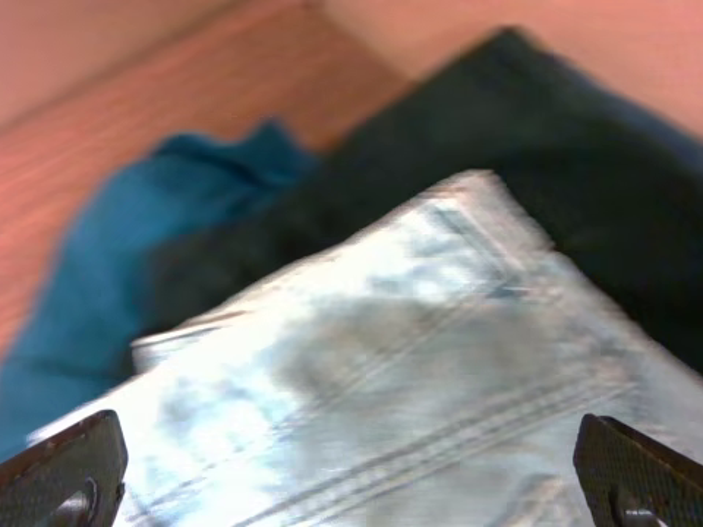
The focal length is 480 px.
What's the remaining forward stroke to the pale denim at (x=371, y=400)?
I'd say 50 millimetres.
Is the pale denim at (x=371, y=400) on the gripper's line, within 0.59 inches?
no
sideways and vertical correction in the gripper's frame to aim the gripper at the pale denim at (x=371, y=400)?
Move 3 millimetres right and 34 millimetres down.
